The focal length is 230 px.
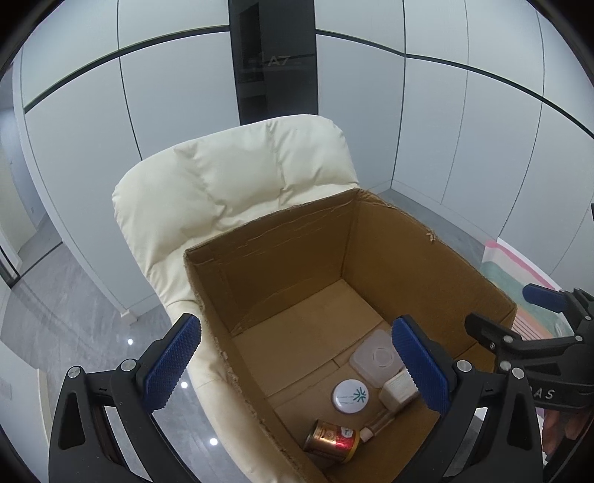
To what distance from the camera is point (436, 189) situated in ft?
4.224

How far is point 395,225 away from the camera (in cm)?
30.8

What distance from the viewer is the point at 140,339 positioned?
79.0 cm

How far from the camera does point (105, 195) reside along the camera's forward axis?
554mm

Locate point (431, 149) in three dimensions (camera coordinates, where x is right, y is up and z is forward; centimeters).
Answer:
(87.6, 65.5, 117.5)

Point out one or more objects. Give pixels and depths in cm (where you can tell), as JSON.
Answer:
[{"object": "small white block", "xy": [397, 388], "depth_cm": 26.4}, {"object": "small clear bottle", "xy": [377, 427]}, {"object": "white square lidded case", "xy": [375, 355], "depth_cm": 32.7}, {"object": "cream padded chair", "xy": [230, 178], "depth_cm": 40.8}, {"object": "open cardboard box", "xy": [427, 268], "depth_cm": 28.2}, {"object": "round white compact", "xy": [351, 396], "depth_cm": 28.8}]

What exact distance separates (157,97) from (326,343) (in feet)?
2.677

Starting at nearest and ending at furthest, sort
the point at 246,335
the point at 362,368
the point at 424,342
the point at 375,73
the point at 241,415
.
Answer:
the point at 424,342 → the point at 241,415 → the point at 362,368 → the point at 246,335 → the point at 375,73

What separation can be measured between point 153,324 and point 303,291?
2.692ft

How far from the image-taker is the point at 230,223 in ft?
1.438

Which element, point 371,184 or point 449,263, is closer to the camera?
point 449,263

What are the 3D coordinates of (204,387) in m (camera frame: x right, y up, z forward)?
(-0.110, -0.166, 0.225)

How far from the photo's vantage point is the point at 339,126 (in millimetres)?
1004

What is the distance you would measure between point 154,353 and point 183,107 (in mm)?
780

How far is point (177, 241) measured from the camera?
34.4cm

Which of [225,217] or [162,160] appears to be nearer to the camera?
[162,160]

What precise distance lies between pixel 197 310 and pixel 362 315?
0.297m

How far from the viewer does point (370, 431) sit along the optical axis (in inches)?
9.56
